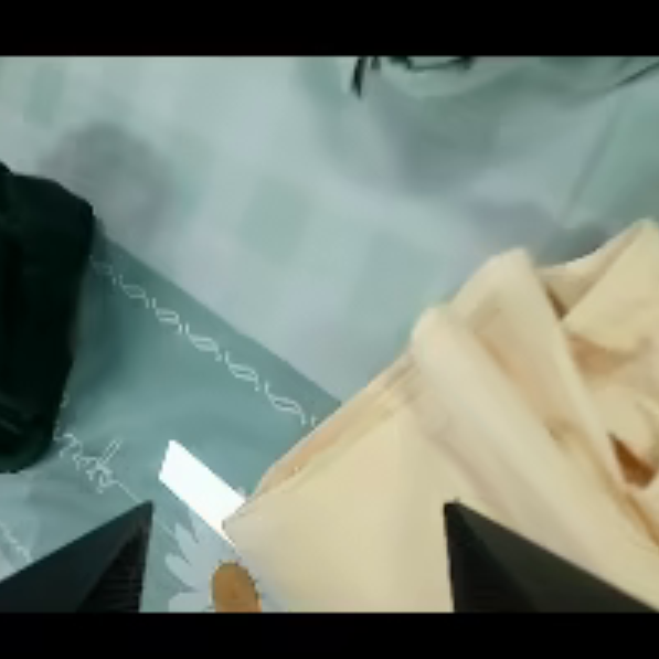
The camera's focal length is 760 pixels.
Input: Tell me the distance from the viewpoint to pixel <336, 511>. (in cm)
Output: 32.4 centimeters
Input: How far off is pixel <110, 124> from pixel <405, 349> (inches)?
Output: 9.9 inches
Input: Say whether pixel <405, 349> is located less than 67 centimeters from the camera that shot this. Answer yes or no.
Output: Yes
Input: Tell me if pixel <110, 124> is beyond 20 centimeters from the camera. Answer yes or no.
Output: Yes
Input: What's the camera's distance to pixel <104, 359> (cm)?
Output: 47.3 centimeters
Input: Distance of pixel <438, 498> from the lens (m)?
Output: 0.306 meters
